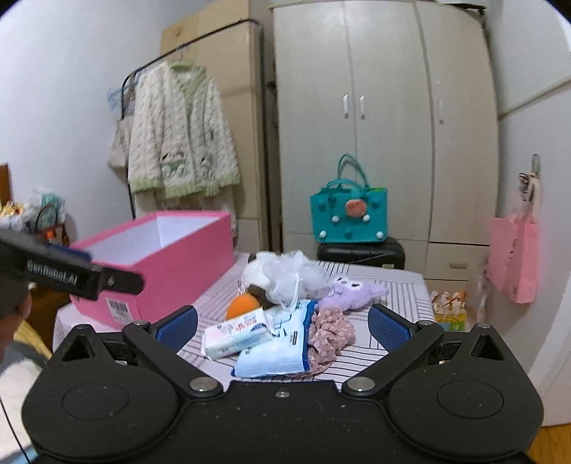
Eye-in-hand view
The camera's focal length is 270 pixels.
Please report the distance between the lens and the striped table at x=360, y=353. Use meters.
0.274 m
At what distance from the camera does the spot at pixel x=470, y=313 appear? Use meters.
0.956 m
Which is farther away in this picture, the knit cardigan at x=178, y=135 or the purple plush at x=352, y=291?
the knit cardigan
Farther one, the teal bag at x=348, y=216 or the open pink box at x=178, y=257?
the teal bag
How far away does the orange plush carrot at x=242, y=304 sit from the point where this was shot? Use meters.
0.328 m
